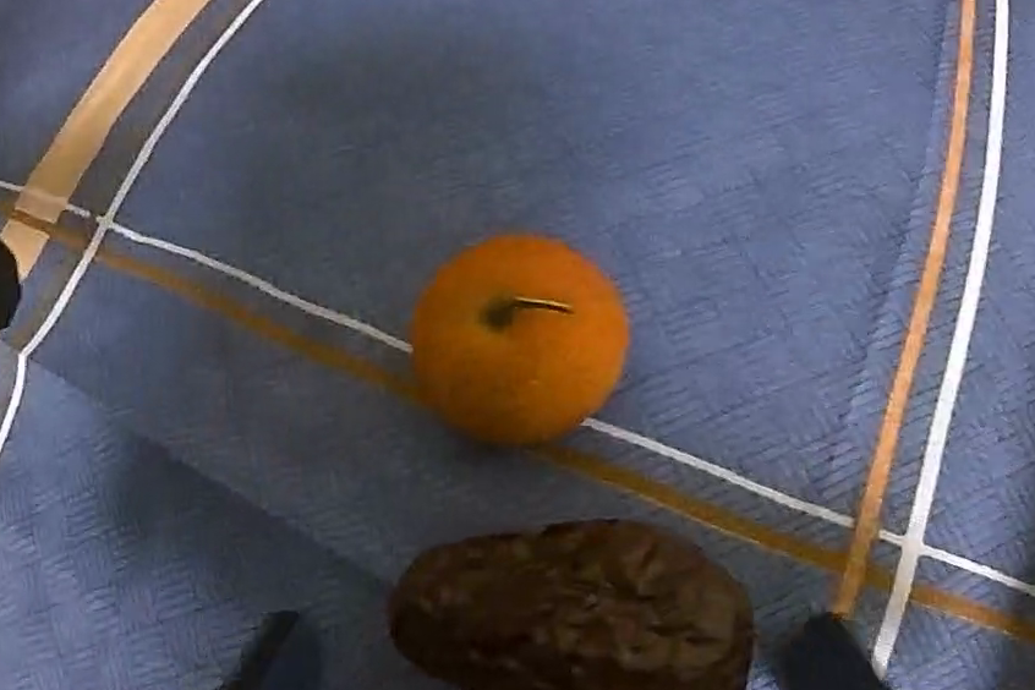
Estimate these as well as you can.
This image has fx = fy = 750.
Q1. width of the orange @ [518, 337] more than 1.9 cm?
A: No
B: Yes
A1. B

Q2. On screen, must the orange @ [518, 337] move down or up to reach the dark wrinkled fruit @ [573, 636]?
A: down
B: up
A2. A

